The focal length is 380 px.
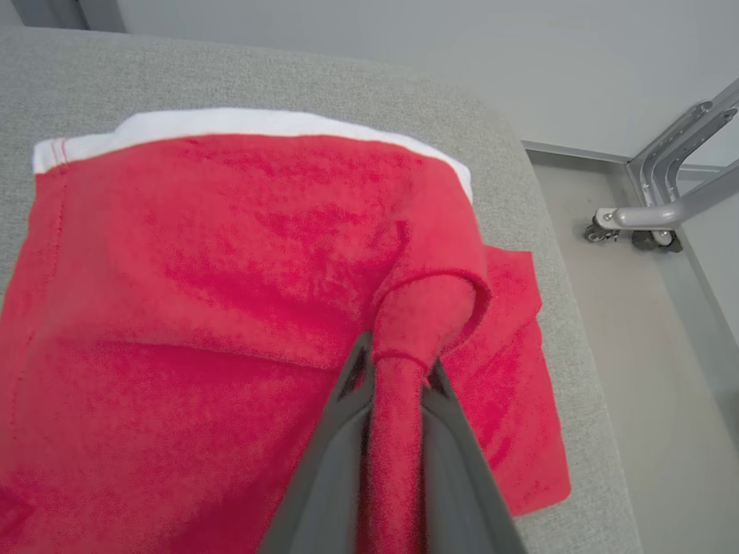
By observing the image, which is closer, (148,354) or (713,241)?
(148,354)

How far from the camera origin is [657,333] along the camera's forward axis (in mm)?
693

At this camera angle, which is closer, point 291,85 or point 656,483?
point 291,85

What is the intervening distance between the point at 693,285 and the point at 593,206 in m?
0.27

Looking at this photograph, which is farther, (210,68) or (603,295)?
(603,295)

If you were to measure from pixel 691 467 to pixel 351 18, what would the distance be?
872mm

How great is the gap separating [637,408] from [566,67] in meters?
0.58

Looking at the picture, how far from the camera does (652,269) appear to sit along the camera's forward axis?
2.496 ft

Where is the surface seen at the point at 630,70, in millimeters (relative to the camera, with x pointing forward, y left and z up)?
(614, -426, 338)

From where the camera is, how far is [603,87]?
638 millimetres

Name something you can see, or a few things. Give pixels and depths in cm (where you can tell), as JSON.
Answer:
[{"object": "grey floor", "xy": [663, 370], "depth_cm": 65.9}, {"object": "garment", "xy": [202, 261]}]

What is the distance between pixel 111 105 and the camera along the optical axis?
249mm

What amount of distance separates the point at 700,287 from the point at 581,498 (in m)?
0.81

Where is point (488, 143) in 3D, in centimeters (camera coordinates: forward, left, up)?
(30.2, -9.4, 10.5)

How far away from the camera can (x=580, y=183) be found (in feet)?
2.75

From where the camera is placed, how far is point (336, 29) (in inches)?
20.66

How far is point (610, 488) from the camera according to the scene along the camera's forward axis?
0.20 metres

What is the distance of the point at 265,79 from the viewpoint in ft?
0.94
